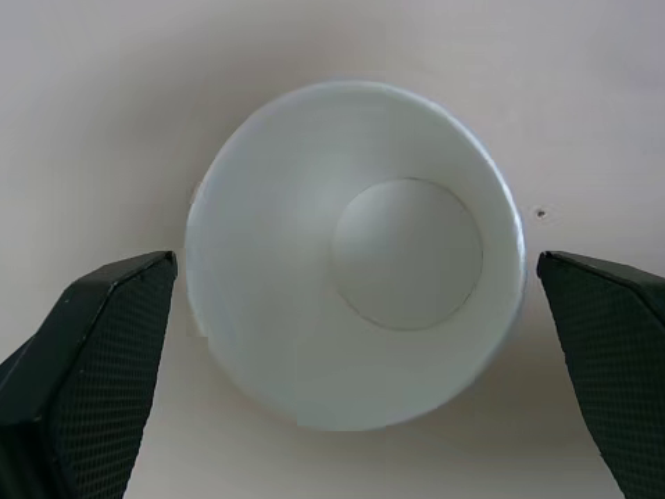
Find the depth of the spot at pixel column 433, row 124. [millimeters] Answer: 123
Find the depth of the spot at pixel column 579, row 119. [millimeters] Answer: 189
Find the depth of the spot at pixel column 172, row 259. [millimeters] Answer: 102
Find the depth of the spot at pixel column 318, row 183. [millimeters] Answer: 159
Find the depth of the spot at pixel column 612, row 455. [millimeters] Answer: 85
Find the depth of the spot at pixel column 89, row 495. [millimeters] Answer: 66
